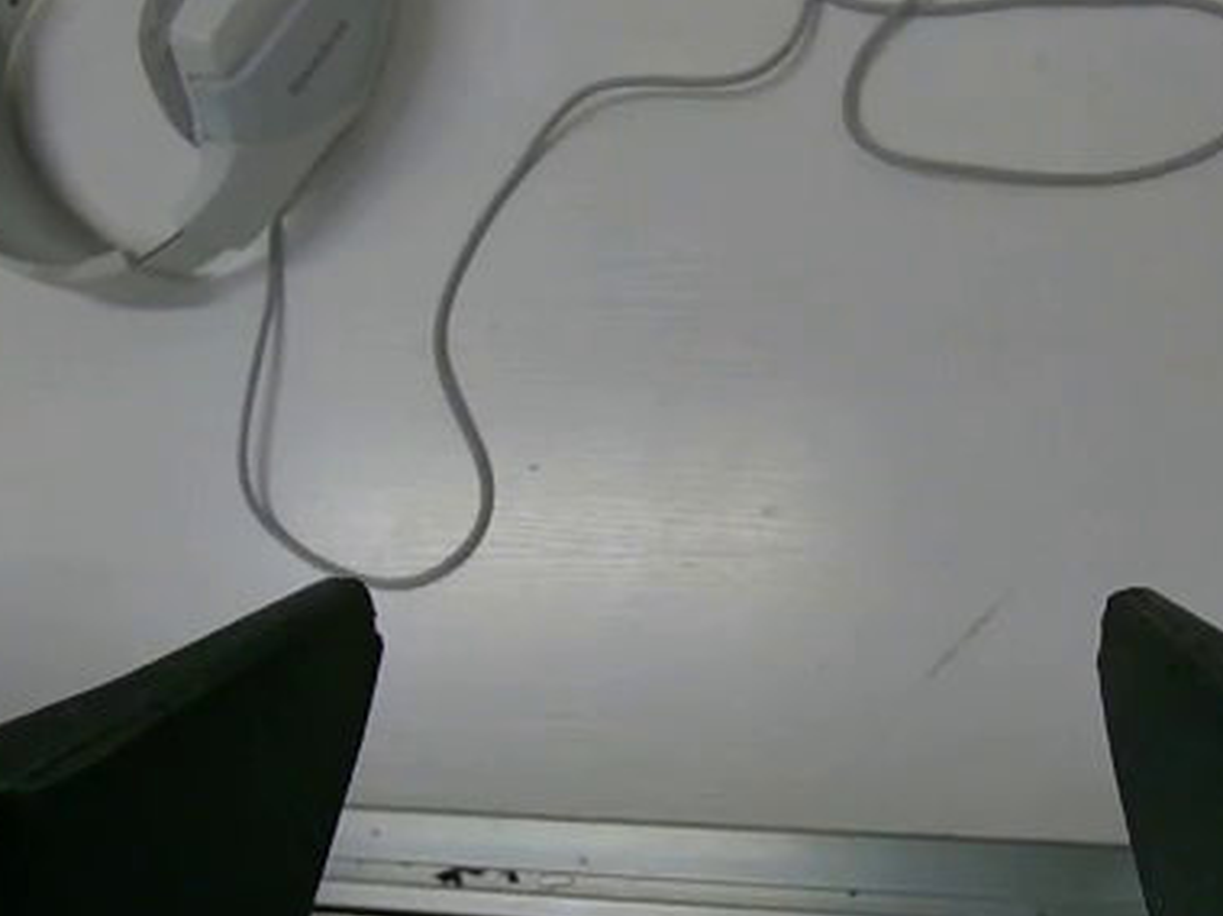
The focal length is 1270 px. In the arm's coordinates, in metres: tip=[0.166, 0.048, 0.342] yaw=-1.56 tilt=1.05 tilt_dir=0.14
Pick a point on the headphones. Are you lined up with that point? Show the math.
Headphones: pixel (269, 14)
Spot straight below the gripper: (966, 646)
Offset right in the picture ≈ -0.250 m
Offset up in the picture ≈ 0.237 m
Picture right, in the arm's axes = (cos(yaw), sin(yaw)) = (cos(-1.56), sin(-1.56)) = (0.011, -1.000)
Picture up, in the arm's axes = (-sin(yaw), cos(yaw)) = (1.000, 0.011)
Move = offset right · picture right + offset up · picture up = -0.250 · (0.011, -1.000) + 0.237 · (1.000, 0.011) = (0.234, 0.253) m
Goal = tip + move = (0.166, 0.048) + (0.234, 0.253) = (0.400, 0.301) m
Length of the move = √(0.234² + 0.253²) = 0.345 m
Lined up (within 0.02 m)? 0.345 ≥ 0.02, so no
